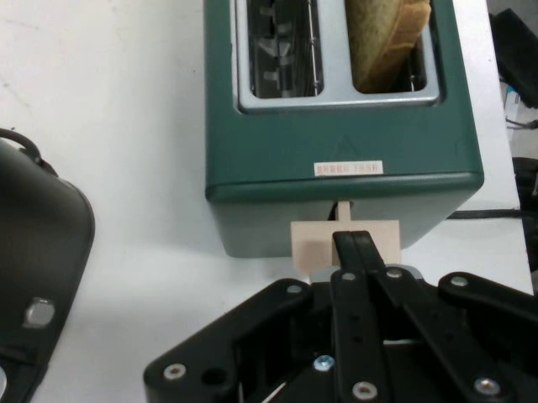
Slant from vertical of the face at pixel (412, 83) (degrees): 10 deg
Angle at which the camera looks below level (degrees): 73 deg
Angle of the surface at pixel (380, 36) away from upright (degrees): 9 deg
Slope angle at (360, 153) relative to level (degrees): 2 deg
